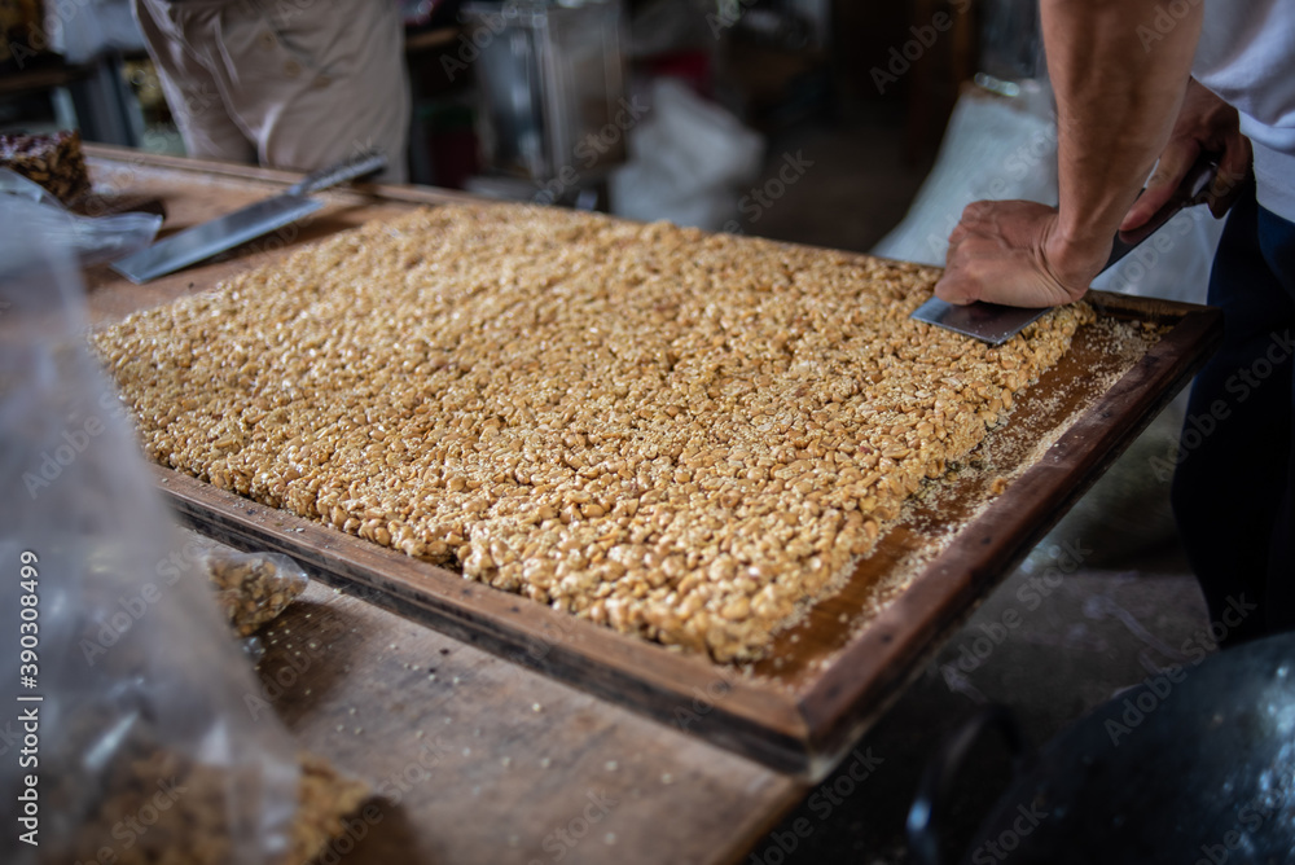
The knife handle @ (1173, 205) and the metal scraper @ (1126, 244) are 71mm apart.
The depth at the knife handle @ (1173, 205) is 968mm.
Looking through the camera, the metal scraper @ (1126, 244) is about 933mm away.
Taking the surface at (940, 368) as the reference, the surface at (1250, 558) is farther away by 197mm.
The straight-line distance between the surface at (776, 585) and the surface at (1242, 13) is 511mm.
The camera's distance to the surface at (776, 585) comes out to 717mm.
From the lens, the surface at (1242, 13) is about 846mm away.
Taking depth into account, the surface at (1250, 558) and the surface at (940, 368) are 403mm apart.
